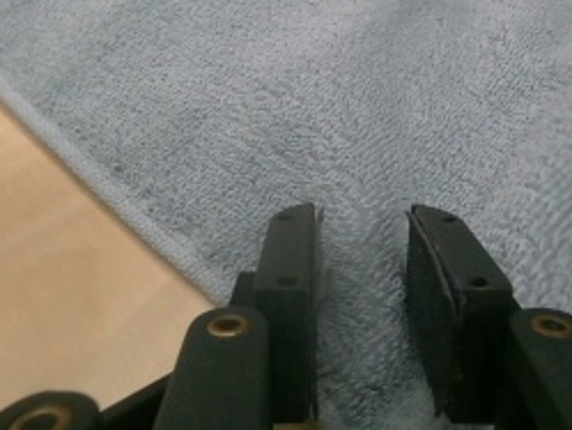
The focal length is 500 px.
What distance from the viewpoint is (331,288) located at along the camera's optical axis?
0.102 meters

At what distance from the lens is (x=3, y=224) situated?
0.123 meters

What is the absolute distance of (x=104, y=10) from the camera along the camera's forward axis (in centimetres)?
16.5

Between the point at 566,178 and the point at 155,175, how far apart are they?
10.2 centimetres

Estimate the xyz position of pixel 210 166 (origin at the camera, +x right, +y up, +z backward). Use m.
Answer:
(-0.018, 0.012, -0.123)

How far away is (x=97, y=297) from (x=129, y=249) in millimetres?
11

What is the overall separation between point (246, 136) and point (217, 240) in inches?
1.38

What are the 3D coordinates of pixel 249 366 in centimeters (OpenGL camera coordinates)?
(-0.4, -1.9, -6.2)

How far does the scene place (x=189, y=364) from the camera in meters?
0.062

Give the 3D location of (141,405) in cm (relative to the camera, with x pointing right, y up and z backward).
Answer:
(-1.9, -2.5, -6.5)

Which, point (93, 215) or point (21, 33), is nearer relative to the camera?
point (93, 215)

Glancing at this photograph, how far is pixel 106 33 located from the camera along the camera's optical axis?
0.159 metres

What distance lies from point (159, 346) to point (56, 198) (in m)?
0.042

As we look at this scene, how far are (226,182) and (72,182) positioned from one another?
0.035 metres

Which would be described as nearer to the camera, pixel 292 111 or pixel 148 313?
pixel 148 313

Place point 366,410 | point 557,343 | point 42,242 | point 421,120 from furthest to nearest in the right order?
point 421,120 > point 42,242 > point 366,410 > point 557,343

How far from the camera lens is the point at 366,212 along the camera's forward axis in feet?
0.380

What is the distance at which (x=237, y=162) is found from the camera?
0.125 meters

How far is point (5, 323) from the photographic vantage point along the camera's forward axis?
0.113 metres

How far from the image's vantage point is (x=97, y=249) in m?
0.103

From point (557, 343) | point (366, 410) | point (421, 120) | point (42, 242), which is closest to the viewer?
point (557, 343)

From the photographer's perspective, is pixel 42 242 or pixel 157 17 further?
pixel 157 17

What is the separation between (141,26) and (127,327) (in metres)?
0.107
